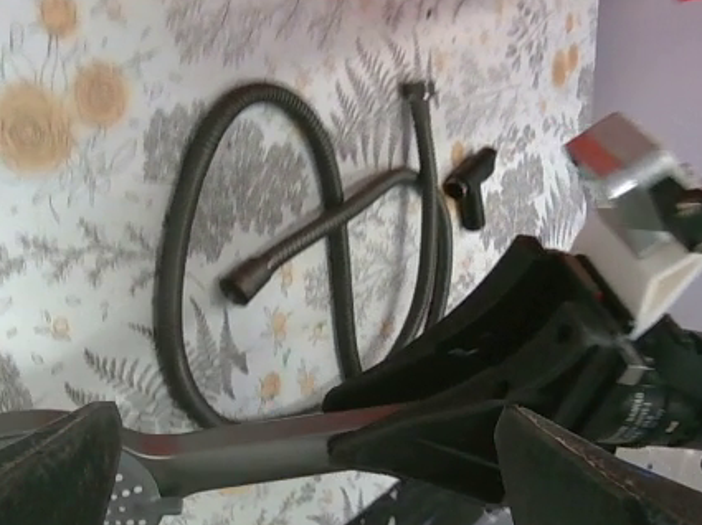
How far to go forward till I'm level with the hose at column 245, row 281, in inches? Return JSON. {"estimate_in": 7.5}
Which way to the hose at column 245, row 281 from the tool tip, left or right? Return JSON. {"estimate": "left"}
